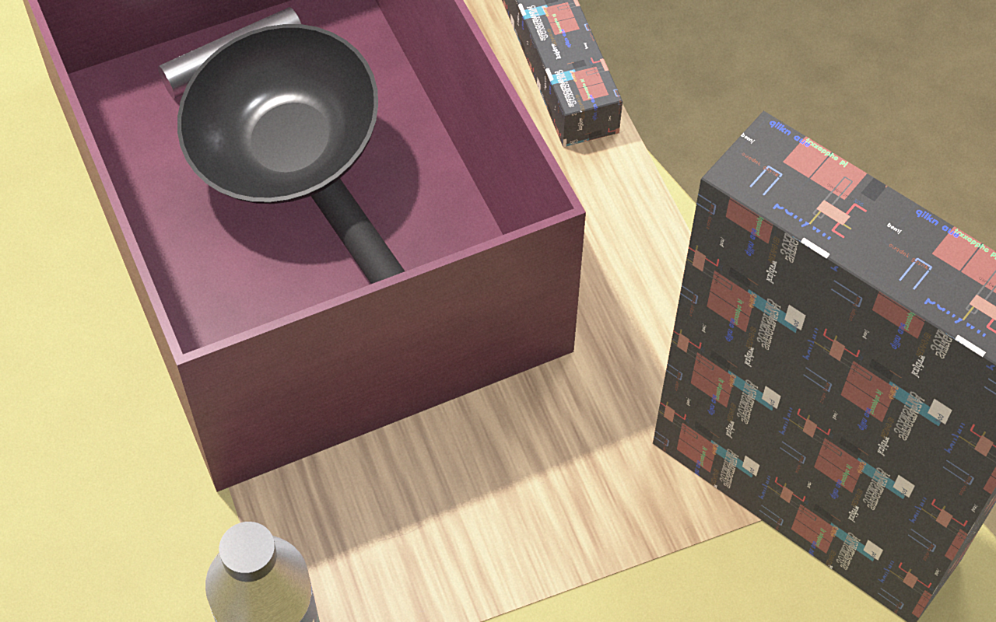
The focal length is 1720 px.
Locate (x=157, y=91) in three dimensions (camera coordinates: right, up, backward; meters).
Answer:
(-0.257, 0.166, -1.300)

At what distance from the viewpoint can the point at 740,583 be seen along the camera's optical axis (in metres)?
1.102

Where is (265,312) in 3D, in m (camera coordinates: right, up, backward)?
(-0.162, -0.001, -1.200)

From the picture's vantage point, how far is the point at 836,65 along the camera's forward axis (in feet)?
8.054

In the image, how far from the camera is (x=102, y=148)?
1272 mm

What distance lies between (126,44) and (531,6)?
30.9 centimetres

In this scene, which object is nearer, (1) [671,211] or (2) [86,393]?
(2) [86,393]

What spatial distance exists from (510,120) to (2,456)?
40.4 centimetres

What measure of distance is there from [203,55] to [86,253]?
175 mm

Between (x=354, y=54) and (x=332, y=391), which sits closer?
(x=332, y=391)

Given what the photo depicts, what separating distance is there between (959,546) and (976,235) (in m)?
1.398

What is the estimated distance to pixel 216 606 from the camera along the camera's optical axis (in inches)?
37.99

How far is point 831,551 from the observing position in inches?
42.86

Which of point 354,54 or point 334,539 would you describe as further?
point 354,54

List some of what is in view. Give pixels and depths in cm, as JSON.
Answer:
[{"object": "bowl", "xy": [278, 113], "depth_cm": 124.9}]

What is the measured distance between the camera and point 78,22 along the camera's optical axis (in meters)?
1.269

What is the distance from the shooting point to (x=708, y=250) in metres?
0.936

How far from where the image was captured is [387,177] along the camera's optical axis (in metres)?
1.260
